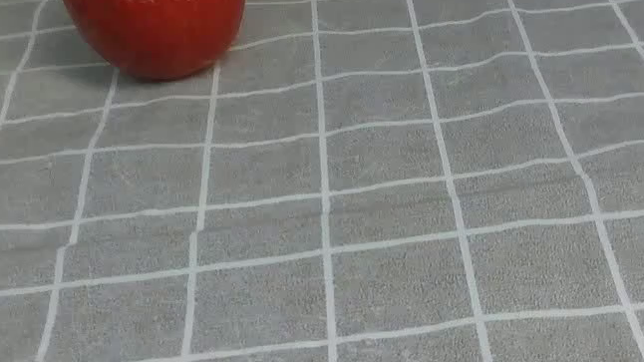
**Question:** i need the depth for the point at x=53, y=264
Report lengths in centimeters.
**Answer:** ~33.6 centimeters.

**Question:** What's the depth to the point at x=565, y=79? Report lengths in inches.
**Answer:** ~15.4 inches.

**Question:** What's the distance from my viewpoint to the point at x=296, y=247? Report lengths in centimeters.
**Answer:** ~32.6 centimeters.

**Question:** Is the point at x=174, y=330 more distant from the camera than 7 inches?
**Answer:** Yes.

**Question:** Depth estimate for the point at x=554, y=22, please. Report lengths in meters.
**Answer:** ~0.430 meters.

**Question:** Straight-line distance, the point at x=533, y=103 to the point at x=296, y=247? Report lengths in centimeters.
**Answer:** ~12.7 centimeters.

